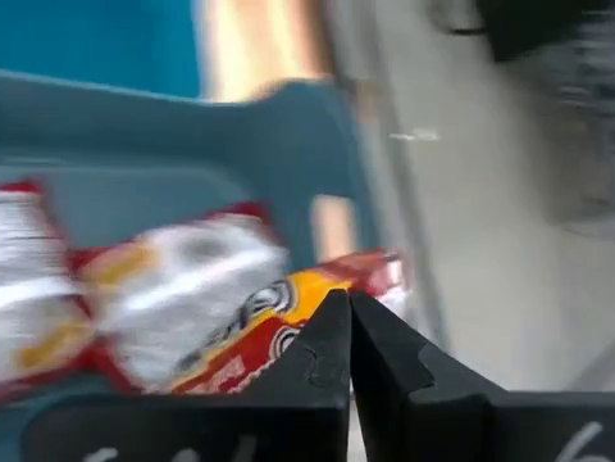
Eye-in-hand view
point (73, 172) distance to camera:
0.260 metres
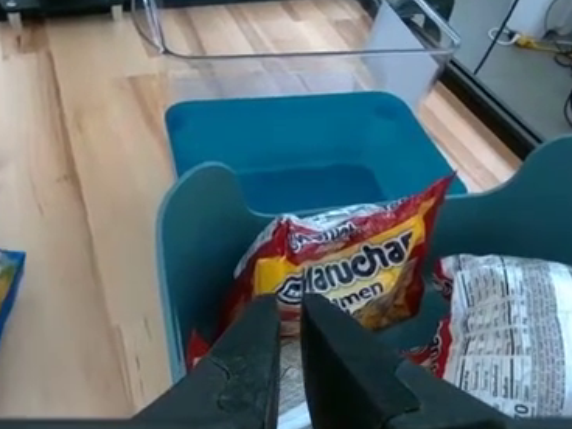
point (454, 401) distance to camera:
0.063 metres
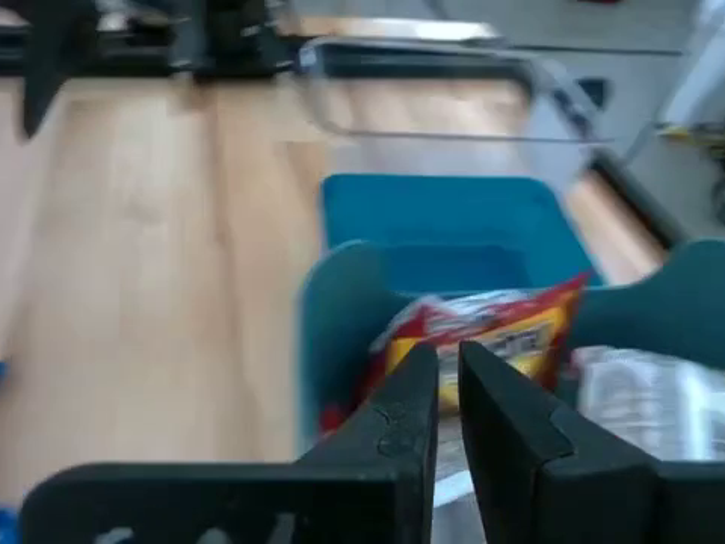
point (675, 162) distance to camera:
2.058 metres
